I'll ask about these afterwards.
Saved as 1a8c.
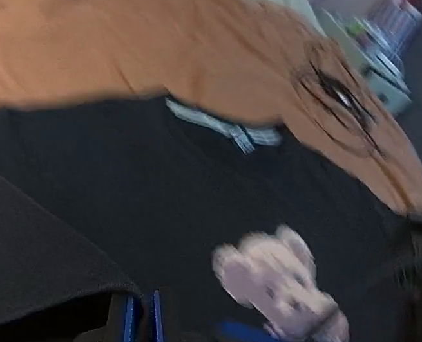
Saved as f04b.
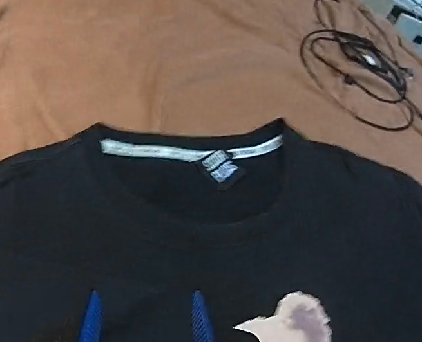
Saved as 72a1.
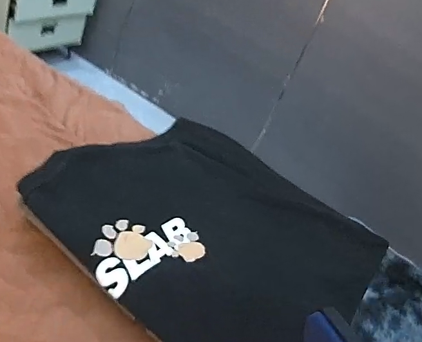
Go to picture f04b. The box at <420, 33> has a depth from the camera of 1.270 m.
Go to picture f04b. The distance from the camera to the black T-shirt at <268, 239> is 0.306 m.
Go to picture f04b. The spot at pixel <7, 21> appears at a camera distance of 0.356 m.
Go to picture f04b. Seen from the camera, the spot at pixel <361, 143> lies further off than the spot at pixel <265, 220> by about 0.129 m.
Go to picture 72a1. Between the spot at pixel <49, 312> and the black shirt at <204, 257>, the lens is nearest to the spot at pixel <49, 312>.
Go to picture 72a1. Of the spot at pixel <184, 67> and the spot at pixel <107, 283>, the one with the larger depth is the spot at pixel <184, 67>.
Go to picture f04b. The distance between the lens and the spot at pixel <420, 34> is 1.274 m.
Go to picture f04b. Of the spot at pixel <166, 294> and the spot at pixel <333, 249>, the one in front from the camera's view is the spot at pixel <166, 294>.
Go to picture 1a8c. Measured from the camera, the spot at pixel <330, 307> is 0.373 m away.
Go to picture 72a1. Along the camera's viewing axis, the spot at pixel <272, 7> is 1.180 m out.
